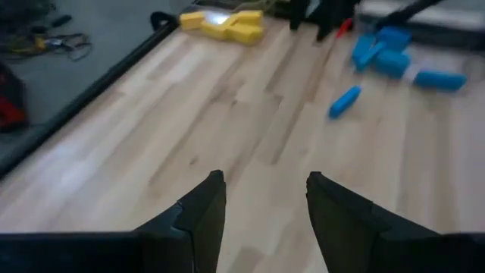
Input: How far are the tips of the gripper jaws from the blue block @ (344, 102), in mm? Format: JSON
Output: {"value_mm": 381}
